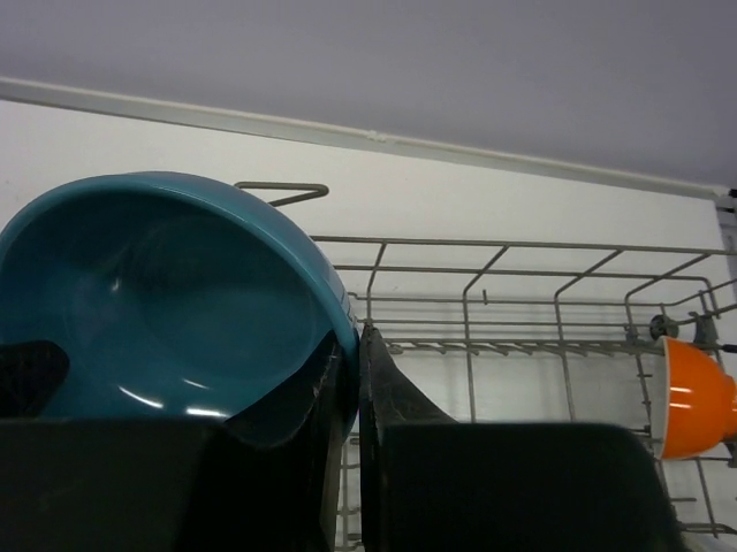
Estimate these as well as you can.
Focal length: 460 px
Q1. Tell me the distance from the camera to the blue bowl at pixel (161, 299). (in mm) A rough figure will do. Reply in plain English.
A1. Approximately 172 mm.

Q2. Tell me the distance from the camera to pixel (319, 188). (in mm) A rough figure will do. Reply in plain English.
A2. Approximately 574 mm.

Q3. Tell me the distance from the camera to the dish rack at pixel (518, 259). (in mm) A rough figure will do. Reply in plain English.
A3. Approximately 576 mm.

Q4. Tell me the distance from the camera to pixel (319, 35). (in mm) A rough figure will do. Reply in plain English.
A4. Approximately 491 mm.

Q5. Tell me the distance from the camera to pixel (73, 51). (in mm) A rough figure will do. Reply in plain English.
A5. Approximately 546 mm.

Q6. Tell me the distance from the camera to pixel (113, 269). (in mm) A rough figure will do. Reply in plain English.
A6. Approximately 162 mm.

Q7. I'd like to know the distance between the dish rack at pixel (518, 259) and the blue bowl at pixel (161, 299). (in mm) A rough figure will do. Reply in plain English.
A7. ~486 mm

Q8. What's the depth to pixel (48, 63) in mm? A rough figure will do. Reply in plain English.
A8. 566 mm, roughly.

